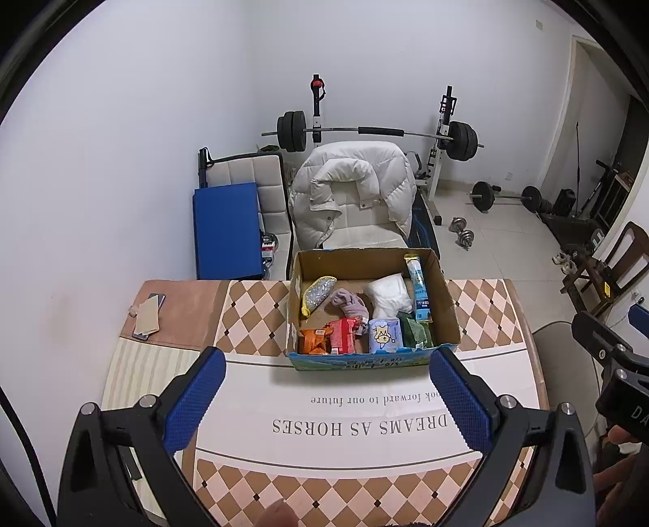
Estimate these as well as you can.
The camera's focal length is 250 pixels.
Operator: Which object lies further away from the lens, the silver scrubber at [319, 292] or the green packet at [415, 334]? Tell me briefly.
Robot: My answer is the silver scrubber.
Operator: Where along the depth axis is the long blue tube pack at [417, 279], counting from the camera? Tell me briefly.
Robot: I'd say 54.5cm.
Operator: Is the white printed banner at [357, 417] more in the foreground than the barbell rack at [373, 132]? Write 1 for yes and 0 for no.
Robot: 1
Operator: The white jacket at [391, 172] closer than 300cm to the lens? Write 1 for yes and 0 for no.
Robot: 1
